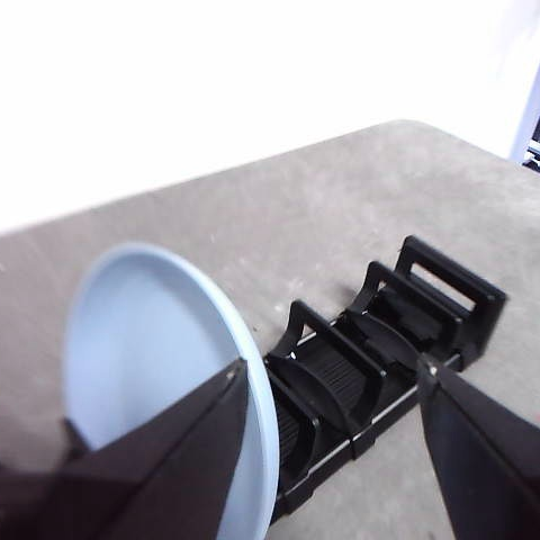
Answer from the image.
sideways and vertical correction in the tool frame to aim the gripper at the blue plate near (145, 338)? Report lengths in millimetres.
left by 117 mm and down by 79 mm

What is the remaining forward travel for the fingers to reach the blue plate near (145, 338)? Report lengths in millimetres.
about 169 mm

